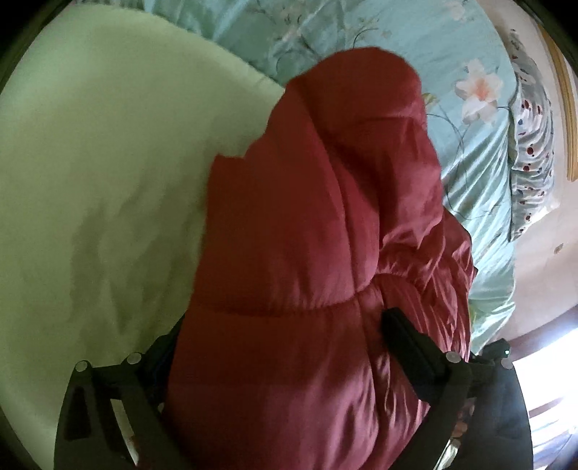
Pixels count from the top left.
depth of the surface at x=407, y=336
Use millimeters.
roughly 79 mm
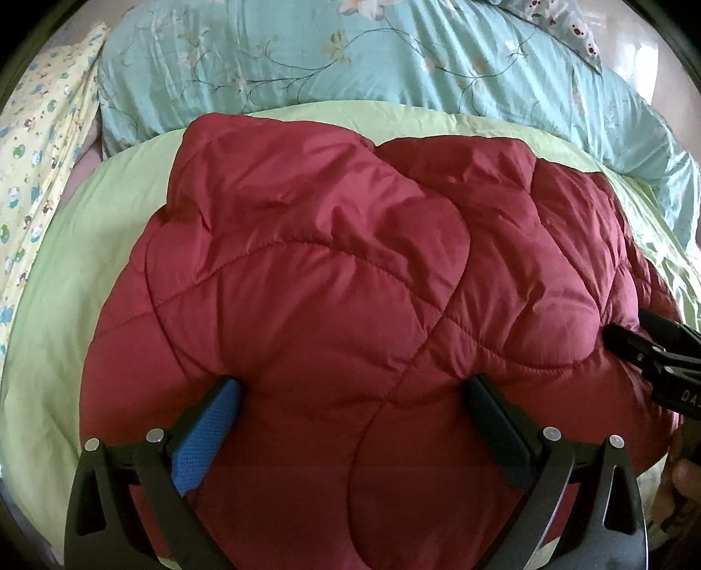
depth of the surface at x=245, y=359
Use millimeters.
roughly 115 mm
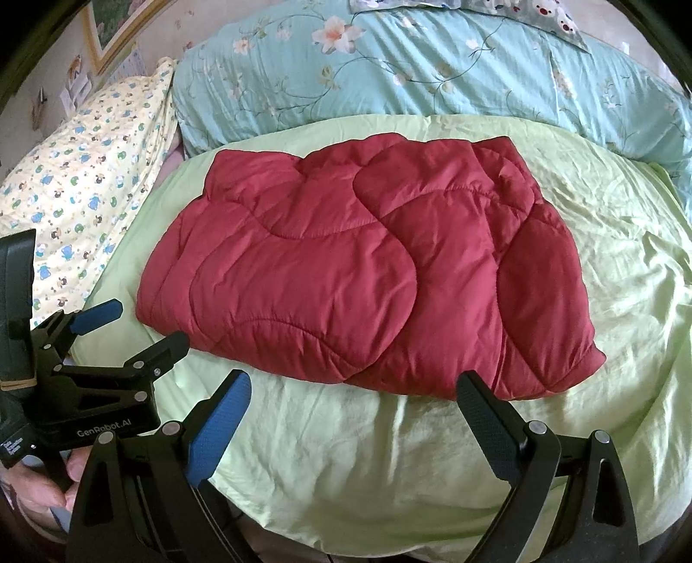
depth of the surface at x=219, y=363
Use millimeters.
roughly 272 mm
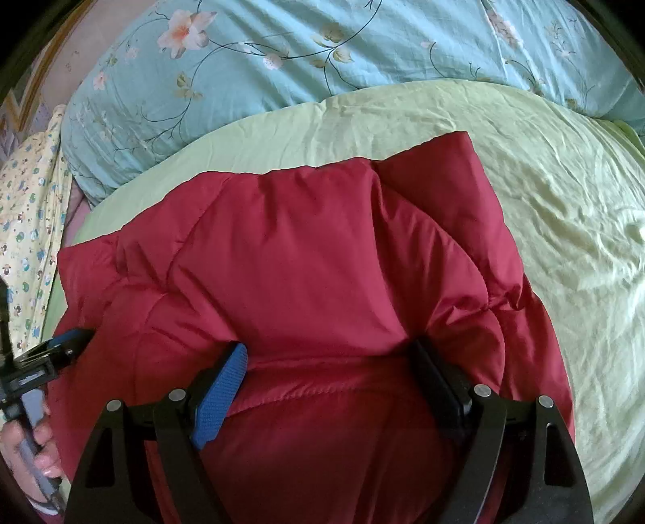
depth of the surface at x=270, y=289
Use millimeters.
roughly 109 mm
